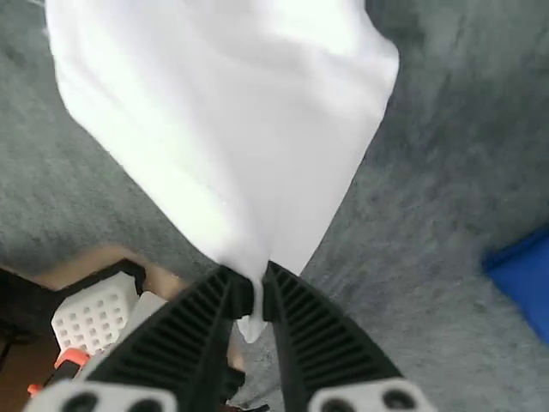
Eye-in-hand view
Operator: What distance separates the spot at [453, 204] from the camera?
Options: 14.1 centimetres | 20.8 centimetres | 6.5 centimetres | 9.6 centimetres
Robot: 20.8 centimetres
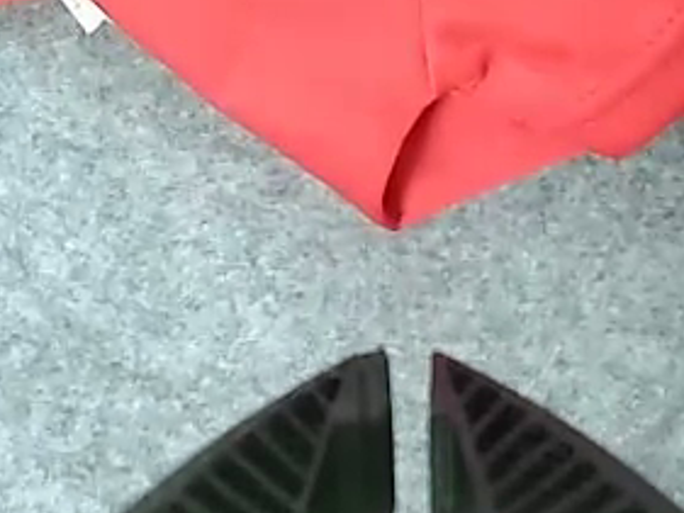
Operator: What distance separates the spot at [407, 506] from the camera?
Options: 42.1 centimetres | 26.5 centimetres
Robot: 26.5 centimetres
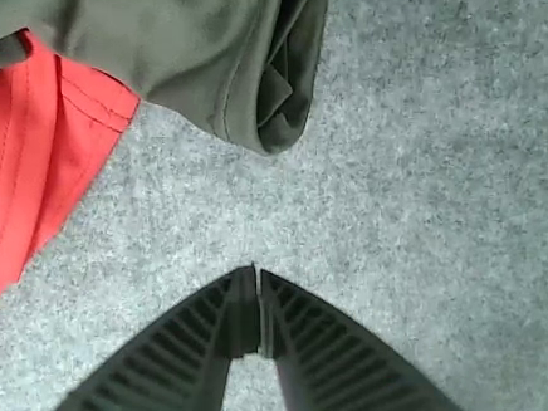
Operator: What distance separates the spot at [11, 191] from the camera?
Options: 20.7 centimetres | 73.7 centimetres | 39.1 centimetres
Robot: 20.7 centimetres
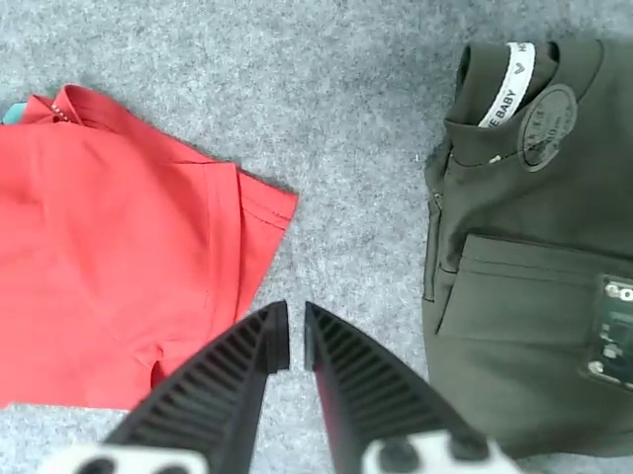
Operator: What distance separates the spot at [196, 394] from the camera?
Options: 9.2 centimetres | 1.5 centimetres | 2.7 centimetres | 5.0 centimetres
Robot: 9.2 centimetres
